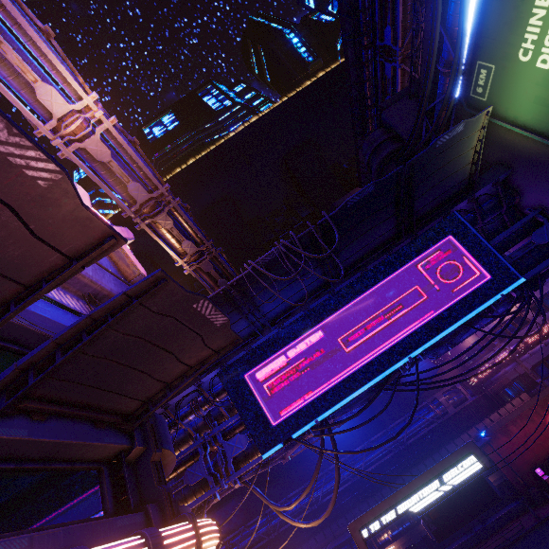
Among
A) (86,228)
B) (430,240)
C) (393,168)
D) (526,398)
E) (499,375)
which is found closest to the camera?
(86,228)

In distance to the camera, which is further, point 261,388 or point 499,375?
point 499,375

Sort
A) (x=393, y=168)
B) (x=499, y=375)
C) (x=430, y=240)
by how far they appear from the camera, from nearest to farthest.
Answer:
1. (x=430, y=240)
2. (x=393, y=168)
3. (x=499, y=375)

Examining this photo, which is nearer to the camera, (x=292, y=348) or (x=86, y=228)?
(x=86, y=228)

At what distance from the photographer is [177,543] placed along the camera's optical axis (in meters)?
6.64

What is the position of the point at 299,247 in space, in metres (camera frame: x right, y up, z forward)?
(0.93, 0.99, 11.33)

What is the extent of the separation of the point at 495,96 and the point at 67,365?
18.4m

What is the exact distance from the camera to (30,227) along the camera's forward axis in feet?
14.2

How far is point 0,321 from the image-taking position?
15.4 feet

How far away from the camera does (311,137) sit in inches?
2994

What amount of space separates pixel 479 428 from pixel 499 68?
30.5 metres

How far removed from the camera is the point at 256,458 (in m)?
13.3

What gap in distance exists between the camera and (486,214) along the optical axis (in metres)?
15.9

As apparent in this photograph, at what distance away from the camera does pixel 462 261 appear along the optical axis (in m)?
14.3

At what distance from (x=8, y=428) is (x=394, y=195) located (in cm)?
1428

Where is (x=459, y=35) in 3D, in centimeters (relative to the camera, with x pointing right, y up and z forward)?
(748, 965, 1262)

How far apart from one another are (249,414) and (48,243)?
11701 mm

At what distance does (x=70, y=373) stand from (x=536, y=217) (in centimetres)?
1997

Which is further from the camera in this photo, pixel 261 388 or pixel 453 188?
pixel 453 188

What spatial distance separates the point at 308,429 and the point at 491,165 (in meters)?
16.4

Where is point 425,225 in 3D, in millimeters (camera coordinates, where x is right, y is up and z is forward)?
(7540, 2415, 15293)

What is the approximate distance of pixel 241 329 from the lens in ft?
47.6

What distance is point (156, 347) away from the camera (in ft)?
24.7
